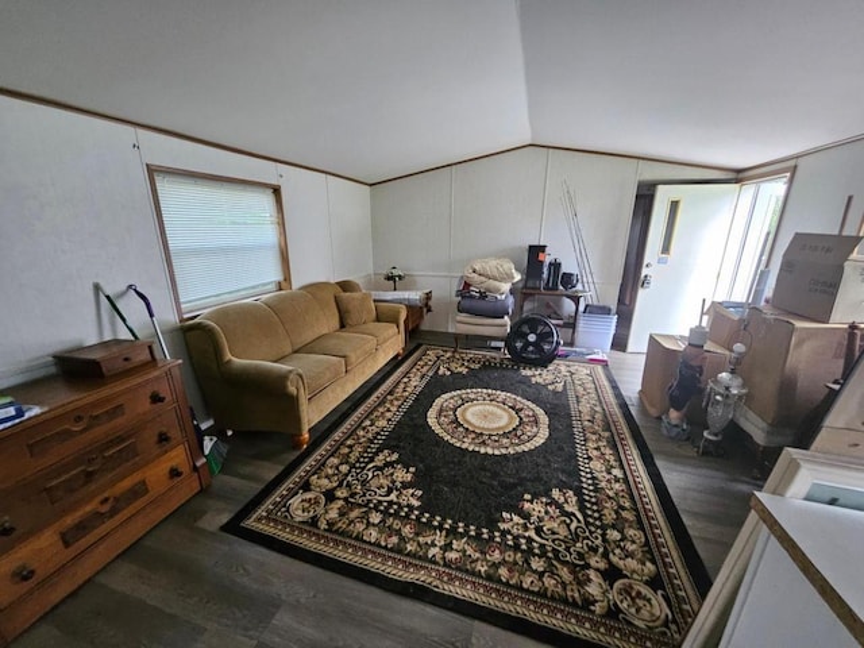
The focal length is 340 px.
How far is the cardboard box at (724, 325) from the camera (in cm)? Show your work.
Endpoints: (727, 301), (727, 350)
True size: about 36.8 cm
Apparent size = 350 - 301 = 49 px
Depth = focal length * true size / apparent size = 340 * 36.8 / 49 = 255.3 cm
